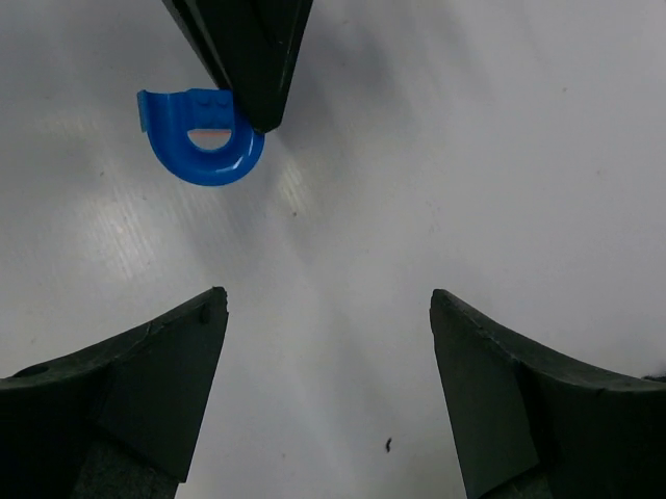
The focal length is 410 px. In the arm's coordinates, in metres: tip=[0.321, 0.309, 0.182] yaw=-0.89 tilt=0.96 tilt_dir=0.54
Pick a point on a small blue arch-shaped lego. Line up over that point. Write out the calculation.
Small blue arch-shaped lego: at (170, 114)
Going straight down, the gripper lands at: (294, 285)
Error right in the image ≈ -0.061 m
Error up in the image ≈ 0.073 m
Image right, in the arm's axes = (cos(yaw), sin(yaw)) = (cos(-0.89), sin(-0.89)) = (0.629, -0.777)
Image up, in the arm's axes = (-sin(yaw), cos(yaw)) = (0.777, 0.629)
Move = error right · image right + error up · image up = -0.061 · (0.629, -0.777) + 0.073 · (0.777, 0.629) = (0.018, 0.093) m
Goal = tip + move = (0.321, 0.309) + (0.018, 0.093) = (0.339, 0.402) m
Distance to move = √(0.018² + 0.093²) = 0.095 m
Lined up before the move (within 0.02 m)? 0.095 ≥ 0.02, so no
